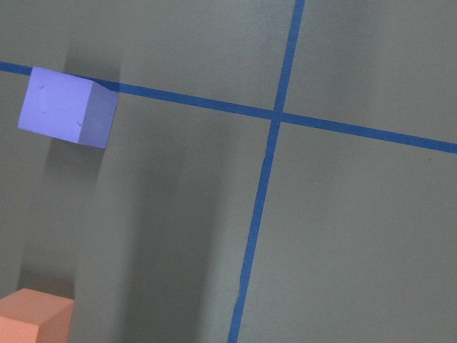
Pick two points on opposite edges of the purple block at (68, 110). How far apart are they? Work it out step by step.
Physical size ~ 5.9 cm
Opposite edges: (61, 139), (77, 77)
Apparent size = sqrt((77 - 61)**2 + (139 - 77)**2) = 64 px
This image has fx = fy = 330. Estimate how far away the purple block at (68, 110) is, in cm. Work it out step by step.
Distance from the camera = focal length * physical size / apparent size = 330 * 5.9 / 64 = 30.4 cm
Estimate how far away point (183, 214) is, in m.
0.358
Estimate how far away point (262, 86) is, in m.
0.356
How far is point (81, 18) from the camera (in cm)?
36.7
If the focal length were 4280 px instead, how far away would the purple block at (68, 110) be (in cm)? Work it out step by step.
Distance from the camera = focal length * physical size / apparent size = 4280 * 5.9 / 64 = 394.6 cm
